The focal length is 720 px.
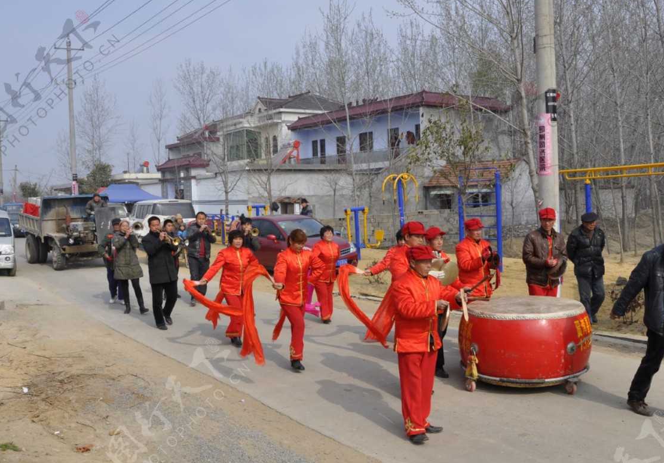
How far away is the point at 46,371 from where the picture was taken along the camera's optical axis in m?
9.04

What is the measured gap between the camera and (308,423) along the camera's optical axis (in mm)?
7037

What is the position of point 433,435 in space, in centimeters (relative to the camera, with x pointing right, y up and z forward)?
(92, -184, 648)

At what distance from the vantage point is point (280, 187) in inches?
1309

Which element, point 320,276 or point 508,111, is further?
point 508,111

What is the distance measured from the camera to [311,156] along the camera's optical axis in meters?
36.2

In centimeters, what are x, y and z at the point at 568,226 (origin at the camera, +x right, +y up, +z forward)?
(887, 18, 2684)

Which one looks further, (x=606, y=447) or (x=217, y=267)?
(x=217, y=267)

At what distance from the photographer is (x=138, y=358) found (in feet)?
32.4

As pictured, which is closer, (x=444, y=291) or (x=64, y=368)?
(x=444, y=291)

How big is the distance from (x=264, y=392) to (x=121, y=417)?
62.8 inches

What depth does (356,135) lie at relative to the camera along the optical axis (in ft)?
100

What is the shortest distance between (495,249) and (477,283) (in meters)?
9.83

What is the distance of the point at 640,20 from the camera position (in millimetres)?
21313

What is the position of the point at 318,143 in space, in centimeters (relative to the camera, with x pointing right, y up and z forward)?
(-68, 436, 3586)

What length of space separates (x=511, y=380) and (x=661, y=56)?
17955 millimetres

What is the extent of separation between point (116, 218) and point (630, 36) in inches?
635

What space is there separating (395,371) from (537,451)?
3.00 meters

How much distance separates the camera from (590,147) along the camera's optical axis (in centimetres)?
2474

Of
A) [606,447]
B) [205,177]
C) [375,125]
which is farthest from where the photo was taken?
[205,177]

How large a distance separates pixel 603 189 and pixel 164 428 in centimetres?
2333

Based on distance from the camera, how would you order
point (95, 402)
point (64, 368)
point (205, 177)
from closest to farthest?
point (95, 402), point (64, 368), point (205, 177)

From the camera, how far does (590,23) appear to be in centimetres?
2188
